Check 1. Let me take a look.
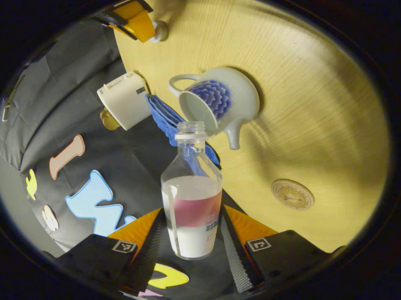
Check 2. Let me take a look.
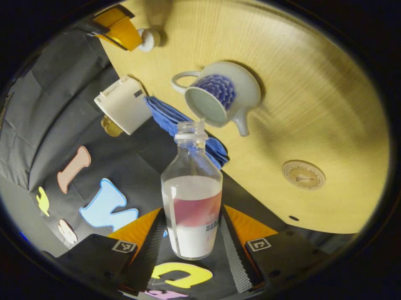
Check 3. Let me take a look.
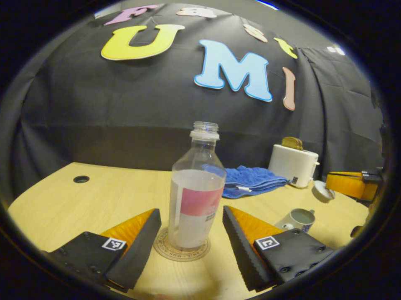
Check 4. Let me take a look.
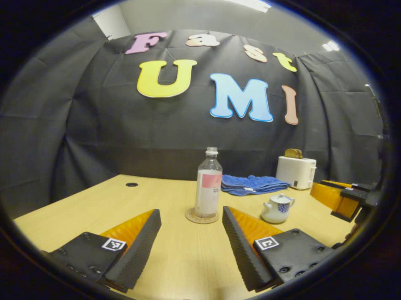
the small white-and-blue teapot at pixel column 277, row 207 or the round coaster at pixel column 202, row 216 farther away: the round coaster
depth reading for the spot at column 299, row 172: 0.532 m
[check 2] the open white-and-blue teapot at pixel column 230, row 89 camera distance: 0.118 m
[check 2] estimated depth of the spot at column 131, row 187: 0.466 m
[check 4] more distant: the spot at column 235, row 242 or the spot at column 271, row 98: the spot at column 271, row 98
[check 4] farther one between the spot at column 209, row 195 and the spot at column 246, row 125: the spot at column 246, row 125
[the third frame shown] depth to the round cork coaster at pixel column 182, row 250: 0.141 m
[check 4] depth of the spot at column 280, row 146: 0.726 m
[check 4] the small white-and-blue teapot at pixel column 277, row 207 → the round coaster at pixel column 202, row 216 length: 0.200 m
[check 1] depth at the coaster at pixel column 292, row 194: 0.183 m
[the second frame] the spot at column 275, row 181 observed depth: 0.299 m
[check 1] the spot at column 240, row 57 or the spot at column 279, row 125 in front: the spot at column 240, row 57
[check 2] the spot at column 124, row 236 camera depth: 0.066 m
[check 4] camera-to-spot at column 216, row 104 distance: 0.664 m
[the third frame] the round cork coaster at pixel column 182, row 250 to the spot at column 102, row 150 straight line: 0.464 m
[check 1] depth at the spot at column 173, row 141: 0.487 m
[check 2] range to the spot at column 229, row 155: 0.385 m
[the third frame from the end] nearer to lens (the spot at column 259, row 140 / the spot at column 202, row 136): the spot at column 202, row 136
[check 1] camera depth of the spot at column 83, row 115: 0.530 m
